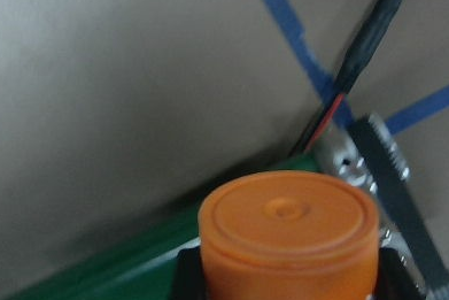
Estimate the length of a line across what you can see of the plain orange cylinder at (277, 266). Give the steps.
Real span ≈ 4.3 cm
Edges: (202, 266), (377, 266)
Span in pixels = 377 − 202 = 175 px
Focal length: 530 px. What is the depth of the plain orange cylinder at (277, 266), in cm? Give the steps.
Depth = focal length × real span ÷ span in pixels = 530 × 4.3 ÷ 175 = 13.0 cm
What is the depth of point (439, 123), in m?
0.258
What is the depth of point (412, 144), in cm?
26.1
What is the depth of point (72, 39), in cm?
24.2
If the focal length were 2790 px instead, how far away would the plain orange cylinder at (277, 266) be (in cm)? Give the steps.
Depth = focal length × real span ÷ span in pixels = 2790 × 4.3 ÷ 175 = 68.6 cm
